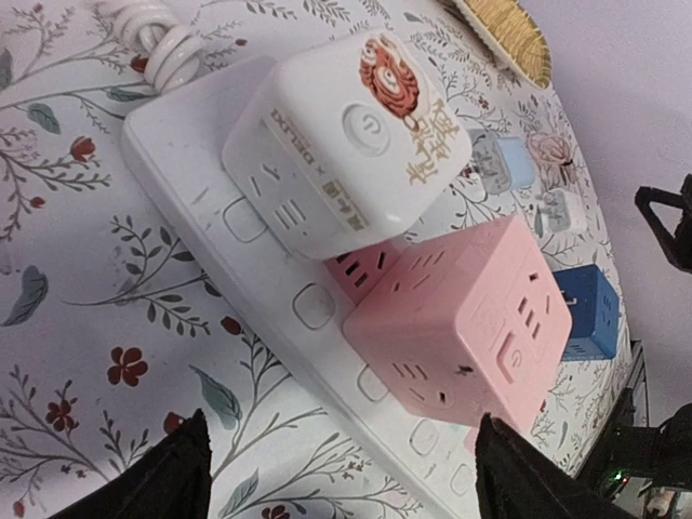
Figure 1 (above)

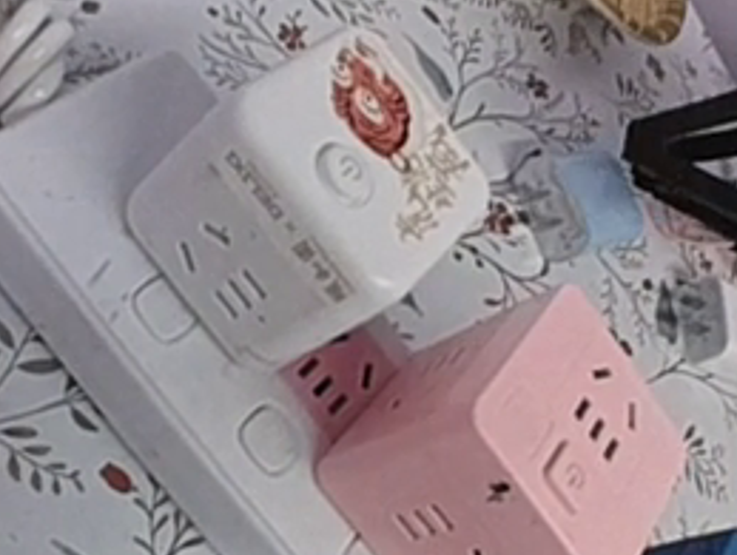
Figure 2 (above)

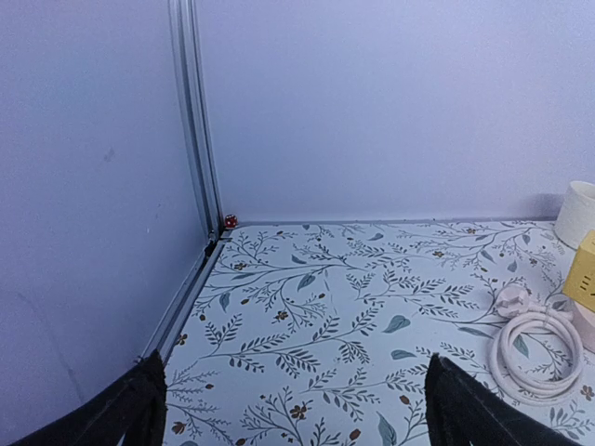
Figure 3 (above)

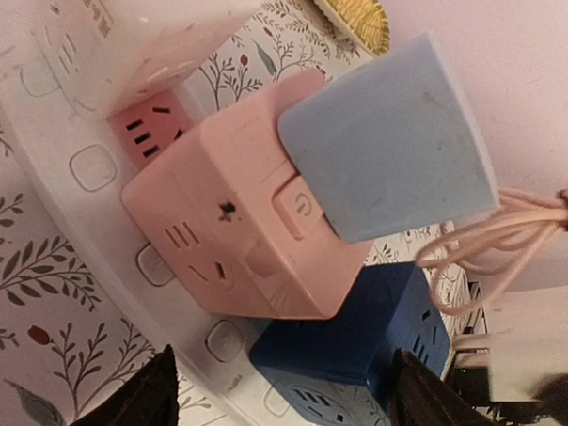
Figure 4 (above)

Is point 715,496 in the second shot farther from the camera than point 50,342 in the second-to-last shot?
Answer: yes
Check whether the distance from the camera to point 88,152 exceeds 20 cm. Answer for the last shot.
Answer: no
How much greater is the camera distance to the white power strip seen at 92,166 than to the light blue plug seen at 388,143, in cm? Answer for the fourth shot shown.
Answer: ~3.4 cm
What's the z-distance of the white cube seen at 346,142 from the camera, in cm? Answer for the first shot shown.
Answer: ~8.8 cm
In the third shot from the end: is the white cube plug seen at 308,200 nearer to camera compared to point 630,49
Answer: yes
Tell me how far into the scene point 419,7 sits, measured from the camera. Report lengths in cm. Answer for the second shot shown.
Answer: ~40.5 cm
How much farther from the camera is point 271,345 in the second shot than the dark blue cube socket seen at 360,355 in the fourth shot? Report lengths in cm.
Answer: 13.0 cm
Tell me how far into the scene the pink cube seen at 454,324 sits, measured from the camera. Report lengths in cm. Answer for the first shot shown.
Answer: ~9.7 cm
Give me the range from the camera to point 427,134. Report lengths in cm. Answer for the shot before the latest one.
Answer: ~43.6 cm
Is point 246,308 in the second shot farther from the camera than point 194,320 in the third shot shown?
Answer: no
